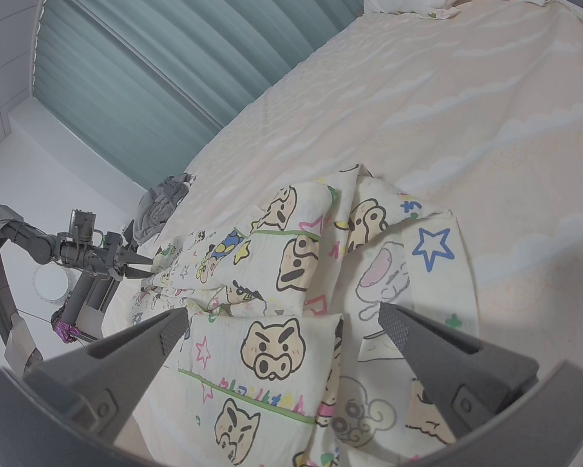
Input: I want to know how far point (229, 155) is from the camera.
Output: 0.586 m
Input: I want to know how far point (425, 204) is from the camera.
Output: 0.113 m
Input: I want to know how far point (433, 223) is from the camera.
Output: 0.110 m
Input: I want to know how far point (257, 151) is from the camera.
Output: 0.409 m
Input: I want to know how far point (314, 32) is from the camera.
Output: 0.899 m
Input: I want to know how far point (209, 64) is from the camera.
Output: 1.096 m
